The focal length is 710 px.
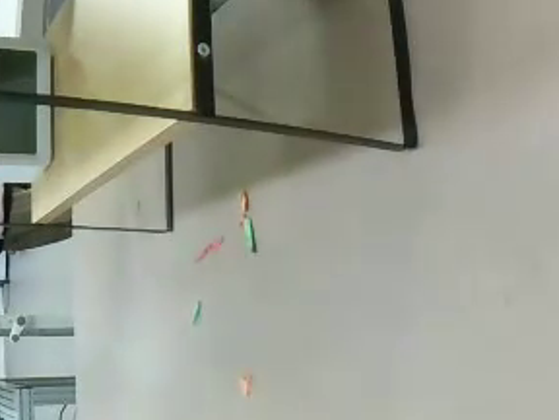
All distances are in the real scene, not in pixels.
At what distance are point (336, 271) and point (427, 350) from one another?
0.477 ft

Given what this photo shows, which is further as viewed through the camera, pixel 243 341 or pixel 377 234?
pixel 243 341

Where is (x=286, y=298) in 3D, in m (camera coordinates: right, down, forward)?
(0.008, 0.092, 0.739)

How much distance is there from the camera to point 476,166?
19.08 inches

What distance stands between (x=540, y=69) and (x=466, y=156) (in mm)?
90

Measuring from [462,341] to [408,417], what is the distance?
8.8 centimetres

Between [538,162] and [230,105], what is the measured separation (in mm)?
531

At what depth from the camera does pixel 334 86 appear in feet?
2.17

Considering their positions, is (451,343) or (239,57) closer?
(451,343)

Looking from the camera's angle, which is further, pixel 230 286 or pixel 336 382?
pixel 230 286

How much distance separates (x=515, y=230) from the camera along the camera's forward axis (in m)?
0.45

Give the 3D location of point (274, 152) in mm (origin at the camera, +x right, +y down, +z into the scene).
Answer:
(-4, -63, 776)

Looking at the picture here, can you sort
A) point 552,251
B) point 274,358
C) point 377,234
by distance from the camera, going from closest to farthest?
point 552,251 → point 377,234 → point 274,358

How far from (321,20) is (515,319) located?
36.7 centimetres

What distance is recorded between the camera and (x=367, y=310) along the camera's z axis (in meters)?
0.60

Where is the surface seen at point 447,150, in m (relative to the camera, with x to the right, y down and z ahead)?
(0.124, -0.045, 0.514)

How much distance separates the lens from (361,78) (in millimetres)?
622

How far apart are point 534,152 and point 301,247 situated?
31.7 centimetres

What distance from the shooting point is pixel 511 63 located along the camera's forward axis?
0.46 m

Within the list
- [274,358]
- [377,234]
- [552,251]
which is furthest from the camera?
[274,358]

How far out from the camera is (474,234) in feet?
1.59

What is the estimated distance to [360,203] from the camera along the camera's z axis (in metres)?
0.62

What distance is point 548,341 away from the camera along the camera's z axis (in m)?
0.42
